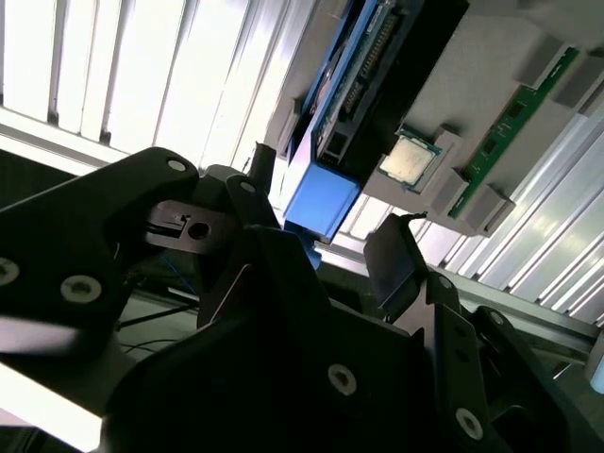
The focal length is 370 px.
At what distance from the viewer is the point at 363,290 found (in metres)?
1.387

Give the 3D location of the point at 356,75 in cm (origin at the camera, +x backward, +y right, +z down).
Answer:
(-13.1, 1.9, -5.2)

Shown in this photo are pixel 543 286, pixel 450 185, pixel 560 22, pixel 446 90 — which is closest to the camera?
pixel 560 22

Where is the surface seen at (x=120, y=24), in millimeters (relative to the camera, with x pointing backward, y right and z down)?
(-252, -123, -137)

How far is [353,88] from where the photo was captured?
0.130m

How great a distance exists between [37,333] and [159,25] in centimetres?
25.6

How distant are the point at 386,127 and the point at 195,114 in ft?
0.635

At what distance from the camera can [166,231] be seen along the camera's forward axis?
0.323ft

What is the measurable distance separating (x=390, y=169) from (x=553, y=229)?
0.576 ft

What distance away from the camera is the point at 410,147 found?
277mm

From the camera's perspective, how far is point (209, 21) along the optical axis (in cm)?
25.2

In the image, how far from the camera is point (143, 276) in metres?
1.275

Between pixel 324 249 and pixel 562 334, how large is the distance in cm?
28.9

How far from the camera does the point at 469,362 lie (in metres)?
0.084

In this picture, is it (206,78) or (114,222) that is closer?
(114,222)

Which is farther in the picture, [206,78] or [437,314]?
[206,78]

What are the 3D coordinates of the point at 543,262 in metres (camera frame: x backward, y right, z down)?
(-0.356, 0.233, 0.037)

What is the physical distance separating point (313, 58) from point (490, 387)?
0.226m

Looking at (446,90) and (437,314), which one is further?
(446,90)

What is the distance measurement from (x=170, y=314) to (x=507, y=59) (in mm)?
1204

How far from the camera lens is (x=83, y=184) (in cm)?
8.0

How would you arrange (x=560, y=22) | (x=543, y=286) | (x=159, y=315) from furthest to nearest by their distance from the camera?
(x=159, y=315) → (x=543, y=286) → (x=560, y=22)

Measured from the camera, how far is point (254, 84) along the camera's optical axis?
273 millimetres
